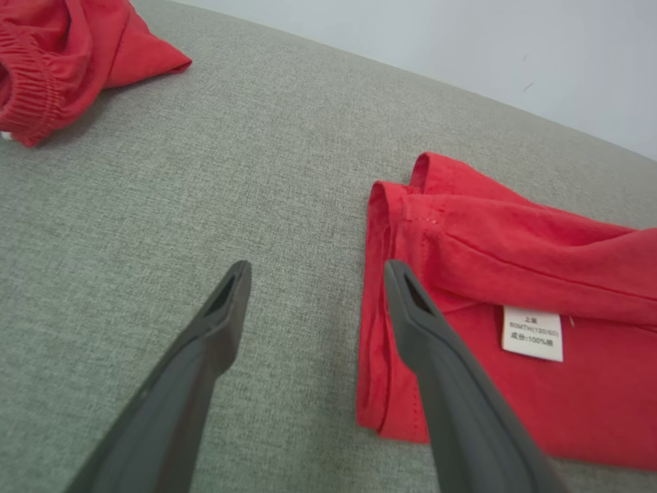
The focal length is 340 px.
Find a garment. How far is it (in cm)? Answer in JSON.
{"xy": [13, 62], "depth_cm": 13.1}
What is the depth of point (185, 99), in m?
0.202
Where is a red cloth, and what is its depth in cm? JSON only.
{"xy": [641, 406], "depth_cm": 13.3}
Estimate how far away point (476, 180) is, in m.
0.175
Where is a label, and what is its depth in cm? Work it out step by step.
Pixel: (531, 327)
Endpoints: (529, 356), (537, 310)
Span in pixels = sqrt((537 - 529)**2 + (356 - 310)**2) = 47 px
True span ~ 2.0 cm
Depth = focal length * true span / span in pixels = 340 * 2.0 / 47 = 14.5 cm
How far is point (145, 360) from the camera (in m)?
0.117
